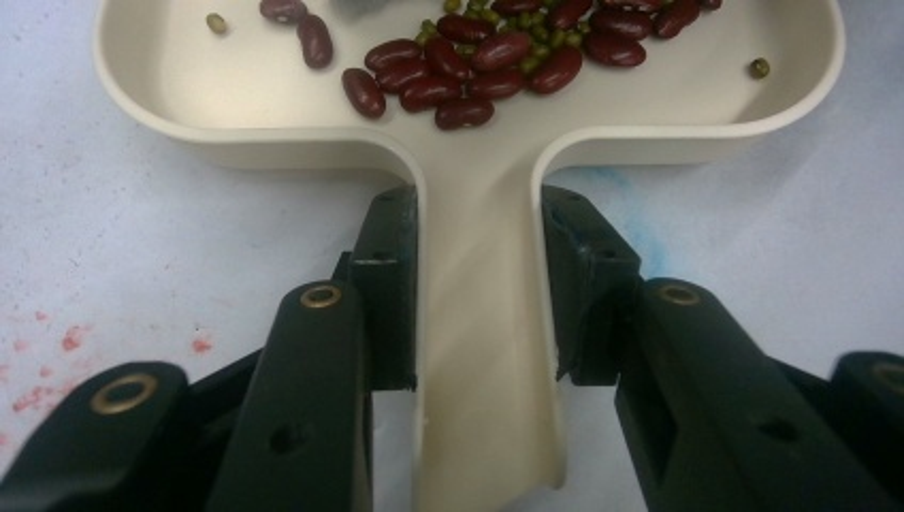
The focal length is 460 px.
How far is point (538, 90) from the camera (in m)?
0.112
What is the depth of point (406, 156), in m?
0.091
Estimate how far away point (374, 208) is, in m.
0.088
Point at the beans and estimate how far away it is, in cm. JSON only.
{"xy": [480, 58], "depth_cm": 11.2}
